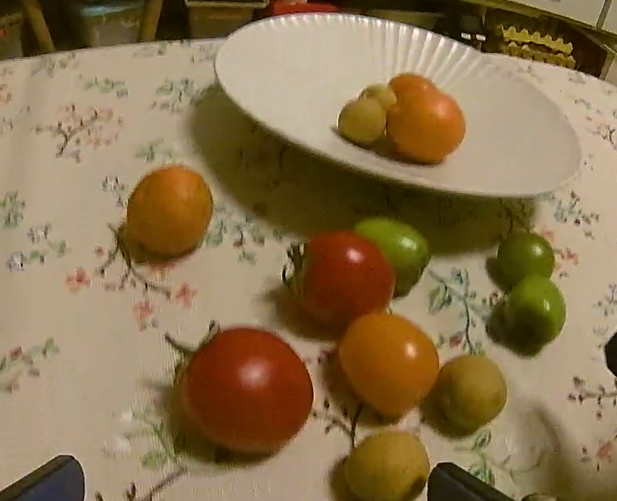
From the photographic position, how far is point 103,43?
111.1cm

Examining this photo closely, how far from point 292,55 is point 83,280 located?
0.647 feet

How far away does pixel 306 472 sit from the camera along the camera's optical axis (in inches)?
6.37

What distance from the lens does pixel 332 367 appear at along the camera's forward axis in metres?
0.194

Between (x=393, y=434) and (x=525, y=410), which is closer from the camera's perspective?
(x=393, y=434)

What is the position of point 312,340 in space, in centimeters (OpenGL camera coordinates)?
(0.2, -3.4, -20.1)

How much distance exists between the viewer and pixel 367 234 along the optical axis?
0.717 ft

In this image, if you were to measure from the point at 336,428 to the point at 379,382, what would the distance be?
2.3 cm

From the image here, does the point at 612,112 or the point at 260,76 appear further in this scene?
the point at 612,112

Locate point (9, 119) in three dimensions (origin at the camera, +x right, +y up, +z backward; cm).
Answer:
(-17.7, 8.6, -28.3)

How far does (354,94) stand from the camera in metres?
0.335

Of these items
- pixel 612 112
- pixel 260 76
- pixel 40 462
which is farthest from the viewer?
pixel 612 112

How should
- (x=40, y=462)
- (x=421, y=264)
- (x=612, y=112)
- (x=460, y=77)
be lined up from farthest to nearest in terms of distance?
(x=612, y=112) > (x=460, y=77) > (x=421, y=264) > (x=40, y=462)

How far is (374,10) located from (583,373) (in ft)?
3.960

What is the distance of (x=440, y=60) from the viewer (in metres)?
0.355

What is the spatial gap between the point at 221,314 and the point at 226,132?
0.428 feet

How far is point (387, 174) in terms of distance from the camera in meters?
0.212

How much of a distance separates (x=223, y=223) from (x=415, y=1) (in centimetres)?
121.5

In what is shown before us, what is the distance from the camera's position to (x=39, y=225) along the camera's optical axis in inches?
8.70

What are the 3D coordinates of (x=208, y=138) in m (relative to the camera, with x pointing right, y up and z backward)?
(-0.053, 0.063, -0.288)

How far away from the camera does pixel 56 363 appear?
17.4 centimetres

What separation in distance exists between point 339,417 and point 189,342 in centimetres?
6.1

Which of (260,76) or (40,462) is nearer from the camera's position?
(40,462)
